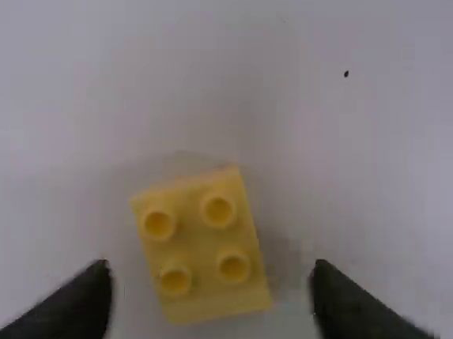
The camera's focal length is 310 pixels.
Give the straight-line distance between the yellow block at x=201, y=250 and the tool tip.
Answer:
Around 15 millimeters.
